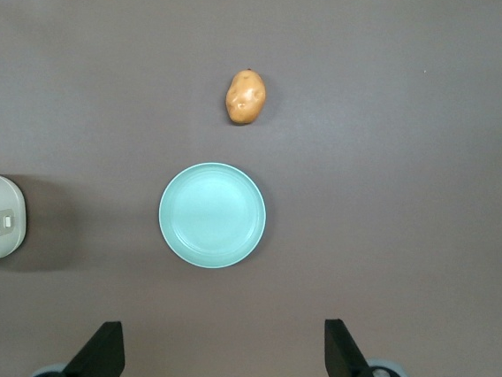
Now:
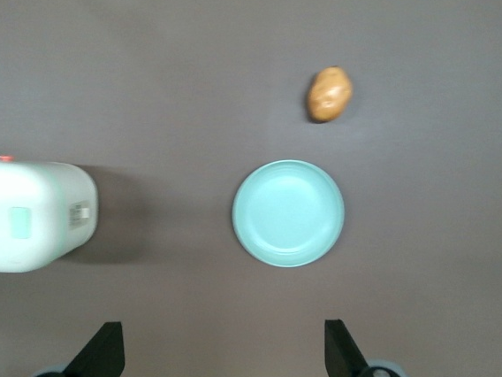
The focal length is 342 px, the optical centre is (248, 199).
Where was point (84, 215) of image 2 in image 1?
[5, 224]
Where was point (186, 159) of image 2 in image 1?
[112, 165]
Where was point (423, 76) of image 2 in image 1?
[340, 76]
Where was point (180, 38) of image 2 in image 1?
[99, 46]
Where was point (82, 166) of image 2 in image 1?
[8, 176]
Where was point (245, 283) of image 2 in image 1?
[176, 285]
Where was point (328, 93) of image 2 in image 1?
[242, 96]
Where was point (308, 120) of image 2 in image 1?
[230, 123]
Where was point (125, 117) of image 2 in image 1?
[49, 125]
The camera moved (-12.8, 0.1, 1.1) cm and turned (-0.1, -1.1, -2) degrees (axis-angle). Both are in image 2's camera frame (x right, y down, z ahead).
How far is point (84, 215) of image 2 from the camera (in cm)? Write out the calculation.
In image 1: (5, 224)
Lens distortion: small
With the camera's turn undone = (5, 224) rotated by (0.1, 1.1, 2) degrees = (14, 215)
Disparity in x = 14 - 84 = -70 px
Pixels from centre = 14 - 248 = -234 px
Depth = (focal length * move right - pixels from centre * move ahead) / disparity = (342 * (-12.8) - (-234) * 1.1) / (-70) = (-4377.6 - (-257.4)) / (-70) = -4120.2 / (-70) = 58.9 cm
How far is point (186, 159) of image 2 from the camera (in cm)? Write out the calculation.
In image 1: (112, 165)
Lens distortion: small
With the camera's turn undone = (112, 165) rotated by (0.1, 1.1, 2) degrees = (121, 160)
Disparity in x = 121 - 186 = -65 px
Pixels from centre = 121 - 248 = -127 px
Depth = (focal length * move right - pixels from centre * move ahead) / disparity = (342 * (-12.8) - (-127) * 1.1) / (-65) = (-4377.6 - (-139.7)) / (-65) = -4237.9 / (-65) = 65.2 cm
